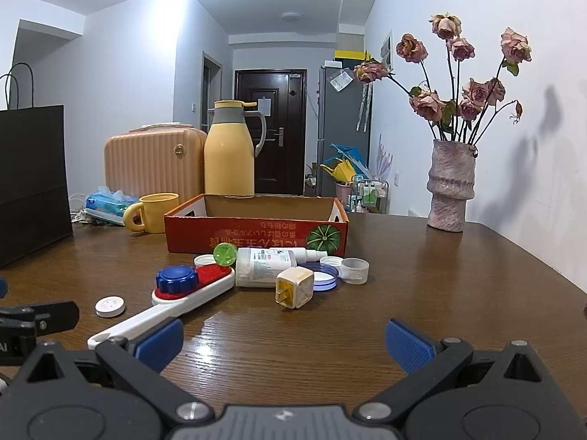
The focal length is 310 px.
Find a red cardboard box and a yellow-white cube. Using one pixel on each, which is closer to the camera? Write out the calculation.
Red cardboard box: pixel (256, 234), depth ≈ 52.5 cm
Yellow-white cube: pixel (295, 288), depth ≈ 37.1 cm
Depths: 37.1 < 52.5
Closer: yellow-white cube
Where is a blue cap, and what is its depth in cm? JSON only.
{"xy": [176, 278], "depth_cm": 34.7}
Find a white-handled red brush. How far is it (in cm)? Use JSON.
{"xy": [185, 301], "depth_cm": 34.5}
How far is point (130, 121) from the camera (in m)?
2.752
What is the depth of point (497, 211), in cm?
78.0
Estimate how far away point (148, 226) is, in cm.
65.7
